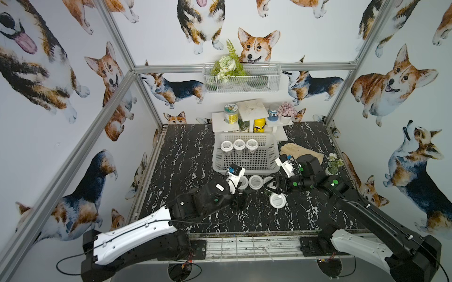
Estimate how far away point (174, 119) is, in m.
1.24
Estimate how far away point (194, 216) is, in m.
0.47
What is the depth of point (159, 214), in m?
0.46
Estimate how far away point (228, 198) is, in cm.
56.0
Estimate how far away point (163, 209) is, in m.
0.47
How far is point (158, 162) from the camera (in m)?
1.05
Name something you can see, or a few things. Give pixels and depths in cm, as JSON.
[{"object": "small green plant under shelf", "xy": [243, 125], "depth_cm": 112.1}]
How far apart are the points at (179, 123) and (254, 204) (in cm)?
77.1
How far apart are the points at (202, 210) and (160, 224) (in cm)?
10.7
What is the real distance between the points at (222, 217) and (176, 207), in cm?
42.7
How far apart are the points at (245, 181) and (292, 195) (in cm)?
25.9
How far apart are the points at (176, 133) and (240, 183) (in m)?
0.70
